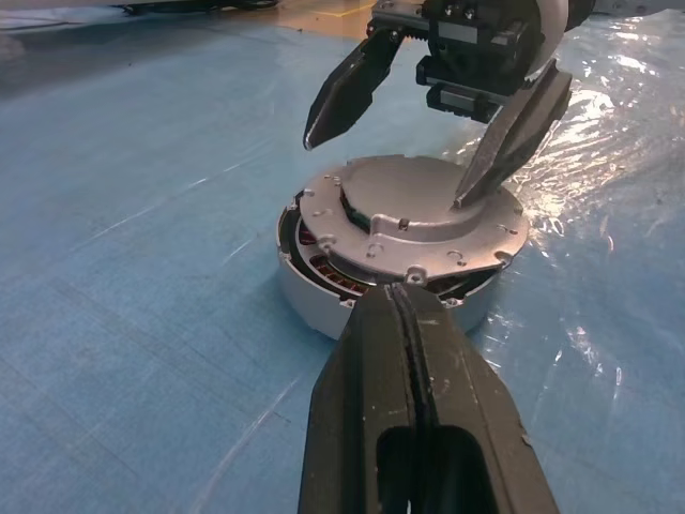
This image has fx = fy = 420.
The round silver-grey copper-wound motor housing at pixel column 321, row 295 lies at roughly 15 centimetres from the camera.
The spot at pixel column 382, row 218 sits 15 centimetres from the camera.
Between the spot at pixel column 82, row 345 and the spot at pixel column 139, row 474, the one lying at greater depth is the spot at pixel column 82, row 345.
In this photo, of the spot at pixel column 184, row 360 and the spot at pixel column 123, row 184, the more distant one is the spot at pixel column 123, row 184.
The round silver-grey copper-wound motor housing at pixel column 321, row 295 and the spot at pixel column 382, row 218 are 4 centimetres apart.
